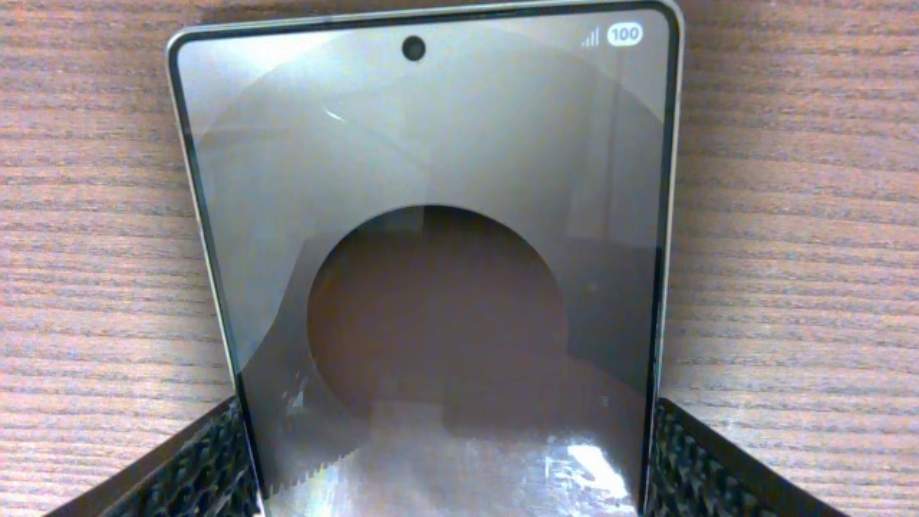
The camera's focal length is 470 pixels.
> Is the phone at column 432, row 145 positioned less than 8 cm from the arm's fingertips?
yes
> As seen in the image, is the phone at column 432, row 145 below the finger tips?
no
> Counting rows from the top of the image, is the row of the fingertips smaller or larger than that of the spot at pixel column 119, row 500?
smaller
